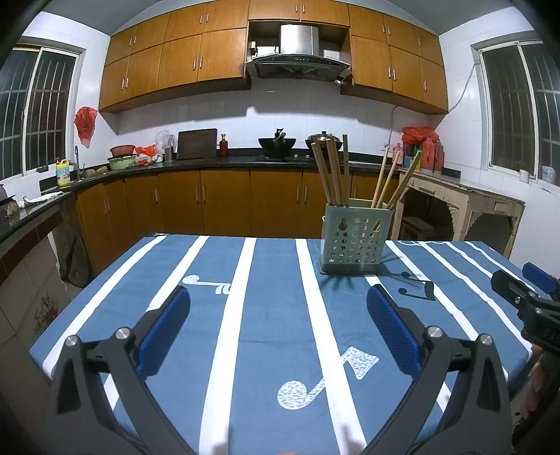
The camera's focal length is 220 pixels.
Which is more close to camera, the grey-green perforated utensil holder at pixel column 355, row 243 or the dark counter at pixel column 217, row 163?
grey-green perforated utensil holder
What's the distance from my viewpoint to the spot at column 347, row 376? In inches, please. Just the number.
8.1
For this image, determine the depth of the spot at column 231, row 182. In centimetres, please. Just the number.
155.1
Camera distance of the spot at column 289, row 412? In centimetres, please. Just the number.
16.4
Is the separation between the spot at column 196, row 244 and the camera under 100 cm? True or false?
true
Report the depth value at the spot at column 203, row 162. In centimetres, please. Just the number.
158.1
